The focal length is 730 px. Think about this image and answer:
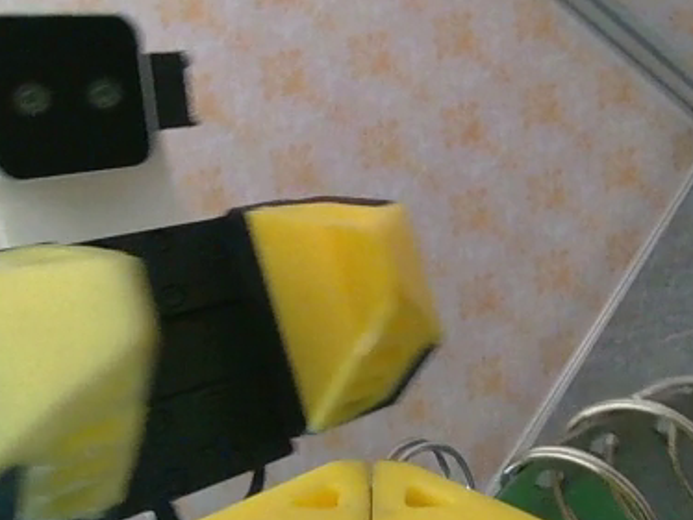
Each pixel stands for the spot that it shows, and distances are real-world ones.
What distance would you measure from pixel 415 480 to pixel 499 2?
0.76m

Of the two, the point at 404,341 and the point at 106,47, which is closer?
the point at 404,341

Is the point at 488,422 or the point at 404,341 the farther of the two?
the point at 488,422

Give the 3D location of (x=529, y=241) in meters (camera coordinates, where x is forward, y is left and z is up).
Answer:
(0.805, -0.205, 0.021)

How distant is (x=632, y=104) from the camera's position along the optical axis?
0.81m

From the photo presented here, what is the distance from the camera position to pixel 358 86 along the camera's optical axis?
744 millimetres

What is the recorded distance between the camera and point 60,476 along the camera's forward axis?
4.92 inches

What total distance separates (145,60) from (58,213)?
0.05m

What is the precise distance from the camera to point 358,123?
0.75m

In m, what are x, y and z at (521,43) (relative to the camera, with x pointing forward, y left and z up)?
(0.771, -0.191, 0.236)

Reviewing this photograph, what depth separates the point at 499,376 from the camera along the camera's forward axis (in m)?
0.82

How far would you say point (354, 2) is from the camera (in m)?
0.73

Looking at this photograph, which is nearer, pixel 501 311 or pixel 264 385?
pixel 264 385

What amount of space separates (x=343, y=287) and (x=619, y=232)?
2.454 ft

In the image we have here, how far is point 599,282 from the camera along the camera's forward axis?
82.9 centimetres

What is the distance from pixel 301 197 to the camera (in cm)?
75.0

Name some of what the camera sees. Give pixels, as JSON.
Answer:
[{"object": "key", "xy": [586, 511]}]

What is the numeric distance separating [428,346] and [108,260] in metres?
0.07
